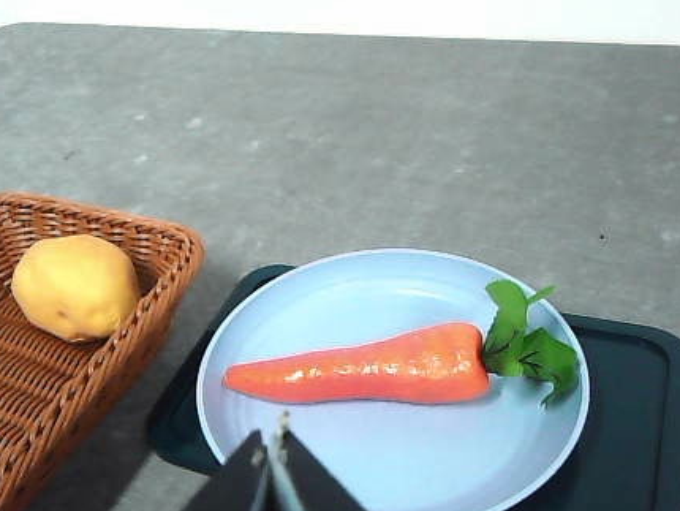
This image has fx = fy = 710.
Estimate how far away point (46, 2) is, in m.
0.937
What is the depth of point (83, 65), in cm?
84.1
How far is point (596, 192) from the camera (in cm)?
51.0
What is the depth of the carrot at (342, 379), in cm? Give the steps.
Physical span ≈ 12.5 cm
Endpoints: (248, 395), (480, 358)
Apparent span = √((480 - 248)² + (395 - 358)²) = 235 px
Distance from the camera = focal length × physical span / apparent span = 710 × 12.5 / 235 = 37.8 cm
